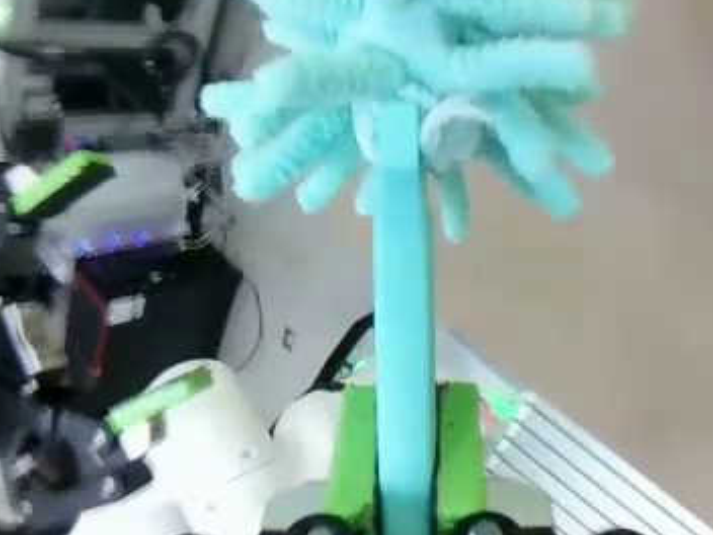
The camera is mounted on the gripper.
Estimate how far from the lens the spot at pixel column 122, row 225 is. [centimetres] 238.9 centimetres
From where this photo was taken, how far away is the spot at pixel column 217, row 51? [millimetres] 2280 millimetres
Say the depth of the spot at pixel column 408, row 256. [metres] 0.122 metres
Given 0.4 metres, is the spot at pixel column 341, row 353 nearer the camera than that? Nope
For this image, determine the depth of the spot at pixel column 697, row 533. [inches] 28.6 inches
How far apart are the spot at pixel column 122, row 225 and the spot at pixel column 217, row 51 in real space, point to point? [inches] 26.1 inches
